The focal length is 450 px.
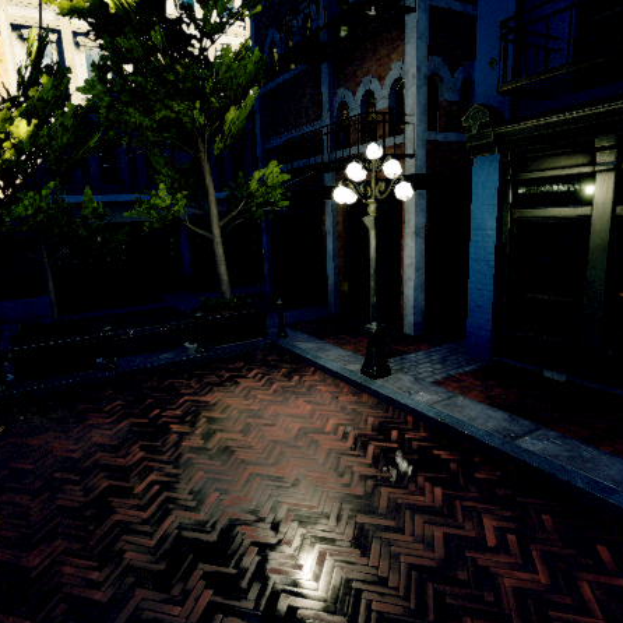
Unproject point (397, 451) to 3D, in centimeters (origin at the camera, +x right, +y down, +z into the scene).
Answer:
(102, 170, 547)

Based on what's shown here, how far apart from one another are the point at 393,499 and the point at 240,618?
192 centimetres

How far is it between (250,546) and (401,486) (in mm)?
1724

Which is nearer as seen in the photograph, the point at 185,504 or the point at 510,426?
the point at 185,504

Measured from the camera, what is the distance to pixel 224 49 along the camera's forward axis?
768 cm

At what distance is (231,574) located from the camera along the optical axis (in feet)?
11.9

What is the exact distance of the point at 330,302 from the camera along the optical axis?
41.5 ft

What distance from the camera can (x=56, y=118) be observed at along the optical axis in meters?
7.18

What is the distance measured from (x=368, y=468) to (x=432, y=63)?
815 centimetres

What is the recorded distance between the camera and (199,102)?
779 cm

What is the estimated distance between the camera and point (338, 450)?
18.1 feet

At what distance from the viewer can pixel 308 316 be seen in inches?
479

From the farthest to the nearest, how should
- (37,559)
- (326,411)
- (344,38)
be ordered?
(344,38) → (326,411) → (37,559)

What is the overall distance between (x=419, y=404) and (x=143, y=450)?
12.5 ft

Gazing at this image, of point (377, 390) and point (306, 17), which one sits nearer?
point (377, 390)

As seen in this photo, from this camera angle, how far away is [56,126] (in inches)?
287

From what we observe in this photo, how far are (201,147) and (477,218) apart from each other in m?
5.40

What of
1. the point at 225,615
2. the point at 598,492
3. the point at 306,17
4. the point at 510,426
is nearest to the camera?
the point at 225,615

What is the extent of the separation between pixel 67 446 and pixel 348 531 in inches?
155

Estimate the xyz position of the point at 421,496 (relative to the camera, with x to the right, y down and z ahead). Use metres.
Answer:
(1.10, 1.88, 4.60)

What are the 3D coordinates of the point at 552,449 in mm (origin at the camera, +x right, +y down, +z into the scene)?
(2679, 1545, 5192)

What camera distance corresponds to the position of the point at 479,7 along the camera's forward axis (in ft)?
24.2

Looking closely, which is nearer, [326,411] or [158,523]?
[158,523]
